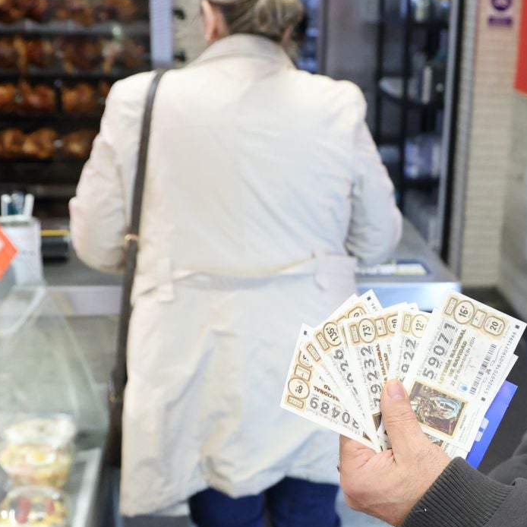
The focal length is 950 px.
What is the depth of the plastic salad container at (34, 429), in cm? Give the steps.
Edge pixels: (1, 432), (76, 432)
True size ≈ 22.2 cm
Size in the image = 76 - 1 = 75 px
Depth = focal length · true size / size in the image = 950 · 22.2 / 75 = 281.2 cm
